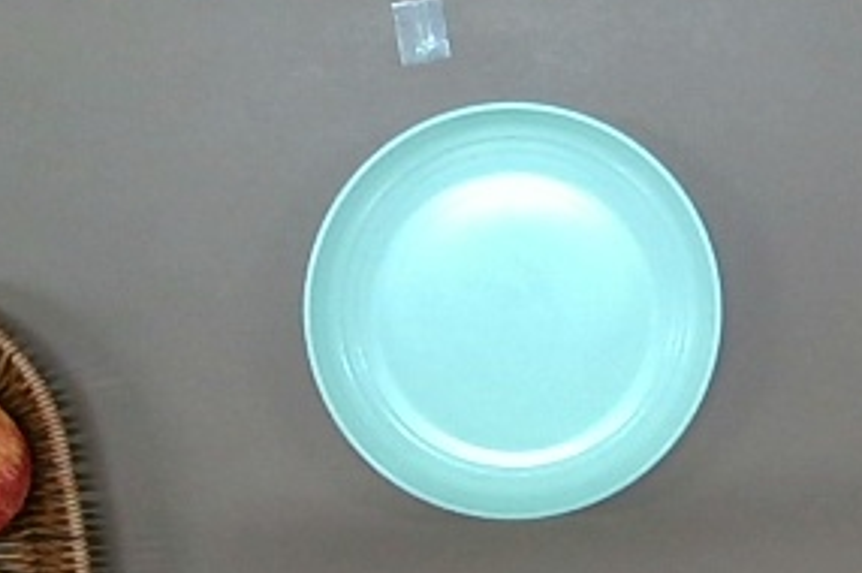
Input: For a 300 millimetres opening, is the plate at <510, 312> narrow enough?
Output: yes
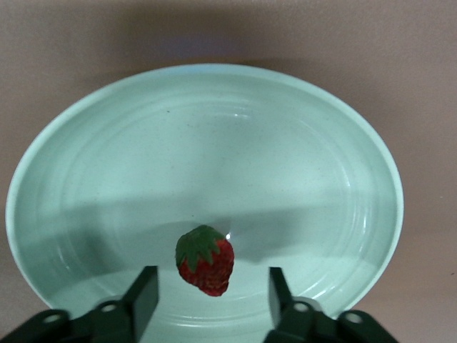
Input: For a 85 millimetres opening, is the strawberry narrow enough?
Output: yes
